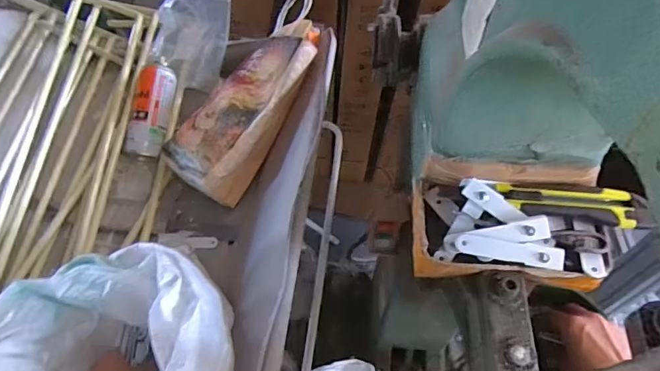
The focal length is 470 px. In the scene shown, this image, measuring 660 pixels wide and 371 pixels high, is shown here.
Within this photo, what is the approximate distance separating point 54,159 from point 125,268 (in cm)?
35.7

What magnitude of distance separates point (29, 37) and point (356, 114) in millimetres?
800

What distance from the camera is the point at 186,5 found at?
85.6cm

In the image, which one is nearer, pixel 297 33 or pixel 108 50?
pixel 297 33

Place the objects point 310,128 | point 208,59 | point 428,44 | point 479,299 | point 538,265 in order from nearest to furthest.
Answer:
point 538,265
point 479,299
point 428,44
point 310,128
point 208,59

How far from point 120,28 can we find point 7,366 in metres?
0.694

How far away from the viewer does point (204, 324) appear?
18.43 inches

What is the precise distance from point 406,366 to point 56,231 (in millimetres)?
807

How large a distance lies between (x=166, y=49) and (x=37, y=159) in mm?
312

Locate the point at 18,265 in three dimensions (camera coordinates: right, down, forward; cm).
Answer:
(-47.4, 12.2, 68.5)

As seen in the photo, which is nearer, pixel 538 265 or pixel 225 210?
pixel 538 265

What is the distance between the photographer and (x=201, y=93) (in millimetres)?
863

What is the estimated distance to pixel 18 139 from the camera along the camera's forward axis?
29.79 inches

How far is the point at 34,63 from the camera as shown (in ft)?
2.744

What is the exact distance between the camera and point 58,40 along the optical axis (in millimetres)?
846

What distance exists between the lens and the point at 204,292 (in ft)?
1.611

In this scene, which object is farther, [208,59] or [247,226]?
[208,59]

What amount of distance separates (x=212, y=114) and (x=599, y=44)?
1.997 feet

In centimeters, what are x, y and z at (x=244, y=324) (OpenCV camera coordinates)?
(-10.7, 17.4, 57.7)

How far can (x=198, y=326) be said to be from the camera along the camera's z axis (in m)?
0.454

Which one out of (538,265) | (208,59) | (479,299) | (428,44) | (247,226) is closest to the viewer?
(538,265)

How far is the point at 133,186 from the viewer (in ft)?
2.638

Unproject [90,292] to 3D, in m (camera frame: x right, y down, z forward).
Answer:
(-0.259, 0.116, 0.489)
